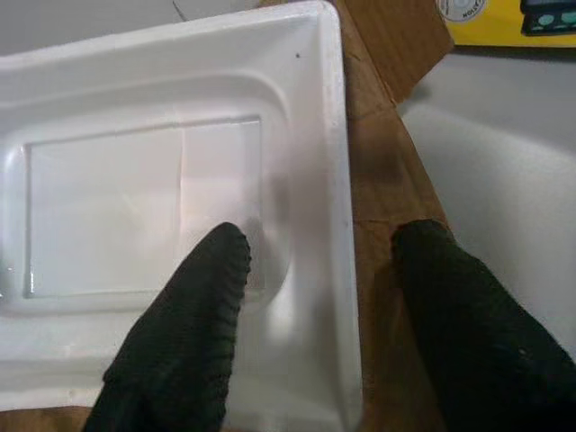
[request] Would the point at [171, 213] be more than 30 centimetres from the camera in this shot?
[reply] no
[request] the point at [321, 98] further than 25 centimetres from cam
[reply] no
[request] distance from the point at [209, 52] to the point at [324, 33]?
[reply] 3.7 centimetres
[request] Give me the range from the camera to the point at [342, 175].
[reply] 9.5 centimetres
